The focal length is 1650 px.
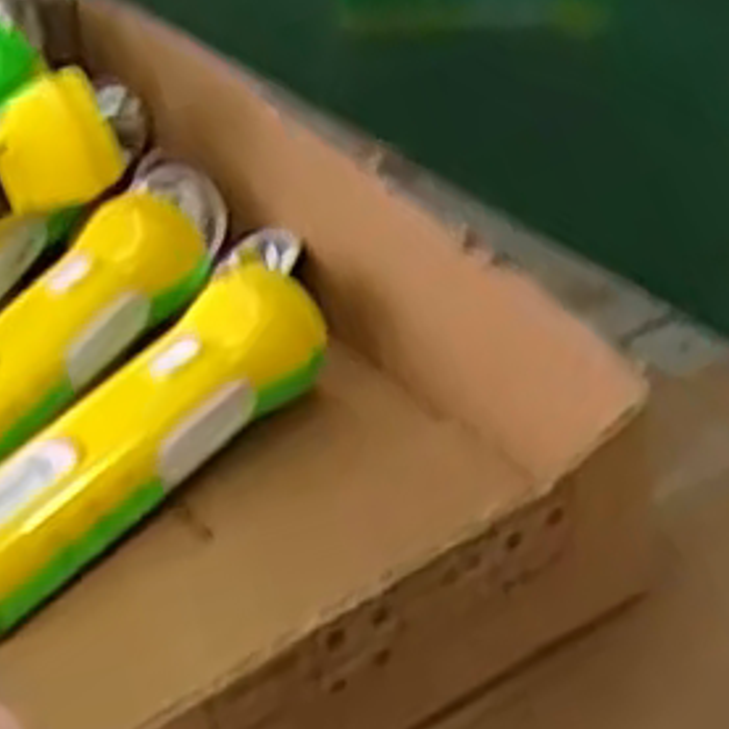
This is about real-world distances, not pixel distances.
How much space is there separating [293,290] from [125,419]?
0.283 ft

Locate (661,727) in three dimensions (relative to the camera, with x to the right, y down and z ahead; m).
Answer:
(0.087, 0.107, 0.502)

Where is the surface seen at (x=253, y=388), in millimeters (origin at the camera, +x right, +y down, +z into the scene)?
(-39, 8, 583)

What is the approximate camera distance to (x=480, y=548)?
0.470m

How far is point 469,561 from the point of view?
47.0 cm

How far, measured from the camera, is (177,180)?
67.4cm

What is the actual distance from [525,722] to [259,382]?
6.01 inches

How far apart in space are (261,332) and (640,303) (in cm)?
16.9

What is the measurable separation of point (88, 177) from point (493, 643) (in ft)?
0.870

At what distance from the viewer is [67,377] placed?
598 millimetres

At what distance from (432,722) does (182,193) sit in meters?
0.264

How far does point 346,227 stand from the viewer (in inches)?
24.31

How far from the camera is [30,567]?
52.8 centimetres

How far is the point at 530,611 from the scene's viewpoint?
0.505 metres

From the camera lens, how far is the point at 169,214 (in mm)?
652

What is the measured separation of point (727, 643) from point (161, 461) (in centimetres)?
19.0

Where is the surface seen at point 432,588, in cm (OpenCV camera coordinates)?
(1.9, 6.2, 46.5)

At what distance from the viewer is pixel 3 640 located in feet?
1.725
